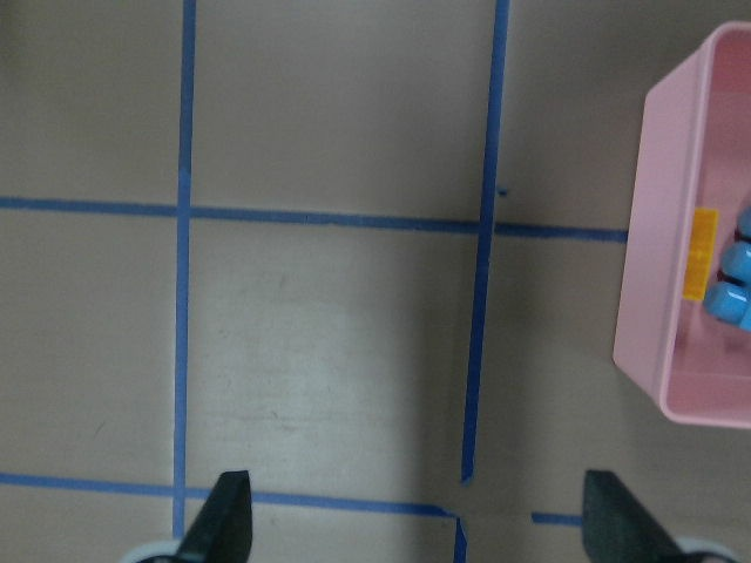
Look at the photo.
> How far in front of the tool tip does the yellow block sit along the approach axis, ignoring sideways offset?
25.8 centimeters
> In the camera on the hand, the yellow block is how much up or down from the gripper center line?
7.9 centimeters up
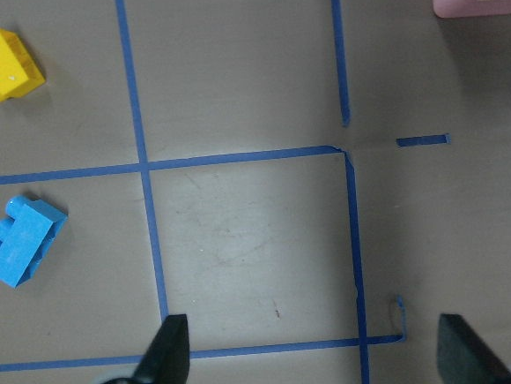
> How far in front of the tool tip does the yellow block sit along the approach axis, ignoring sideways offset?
29.0 centimeters
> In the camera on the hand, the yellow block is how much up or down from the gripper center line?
13.0 centimeters up
